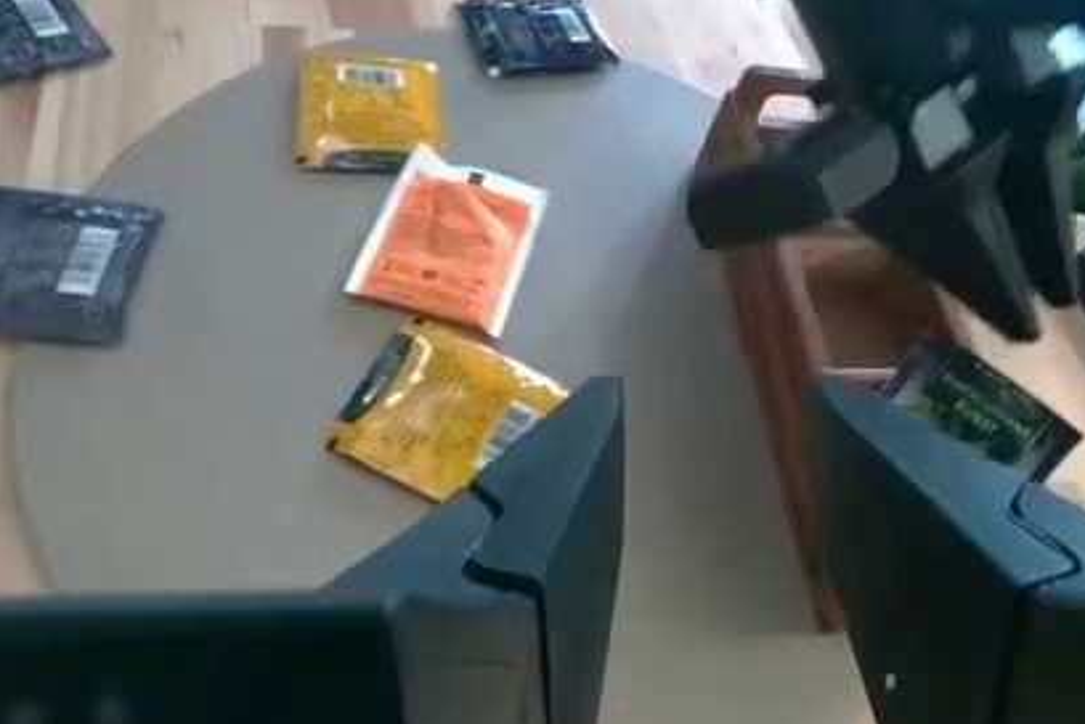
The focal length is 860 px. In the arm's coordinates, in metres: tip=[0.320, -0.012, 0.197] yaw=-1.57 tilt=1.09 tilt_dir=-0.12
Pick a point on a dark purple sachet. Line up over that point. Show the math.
Dark purple sachet: pixel (982, 412)
Where the gripper would land: below the image
Gap right in the image ≈ 0.121 m
Gap up in the image ≈ 0.082 m
Image right, in the arm's axes = (cos(yaw), sin(yaw)) = (cos(-1.57), sin(-1.57)) = (0.001, -1.000)
Image up, in the arm's axes = (-sin(yaw), cos(yaw)) = (1.000, 0.001)
Move = gap right × image right + gap up × image up = 0.121 × (0.001, -1.000) + 0.082 × (1.000, 0.001) = (0.082, -0.121) m
New position = tip + move = (0.320, -0.012) + (0.082, -0.121) = (0.402, -0.133) m
Distance to move = √(0.082² + (-0.121)²) = 0.146 m
Already lined up (within 0.02 m)? 0.146 ≥ 0.02, so no
